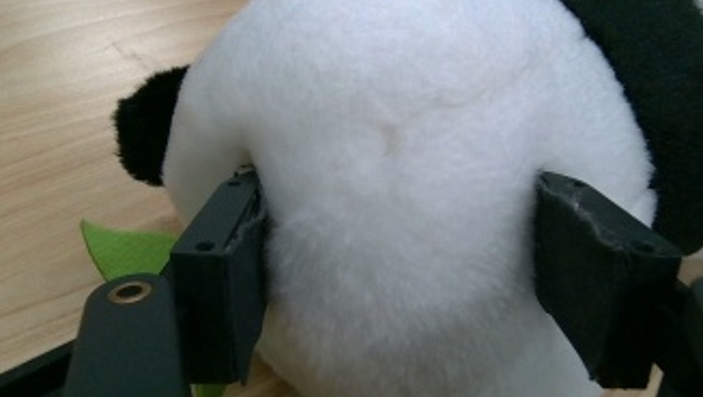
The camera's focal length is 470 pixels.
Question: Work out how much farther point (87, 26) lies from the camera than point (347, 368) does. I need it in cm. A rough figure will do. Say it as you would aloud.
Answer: Thirteen centimetres.

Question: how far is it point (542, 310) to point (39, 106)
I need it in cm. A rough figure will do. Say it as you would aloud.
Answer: Twenty-one centimetres.

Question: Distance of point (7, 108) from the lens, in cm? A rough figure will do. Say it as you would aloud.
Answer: Nineteen centimetres.

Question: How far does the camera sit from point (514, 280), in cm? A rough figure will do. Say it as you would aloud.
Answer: Nine centimetres.

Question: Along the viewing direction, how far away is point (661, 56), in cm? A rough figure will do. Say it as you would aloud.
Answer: Twelve centimetres.

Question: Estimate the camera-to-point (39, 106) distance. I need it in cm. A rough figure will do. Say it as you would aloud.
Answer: Nineteen centimetres.

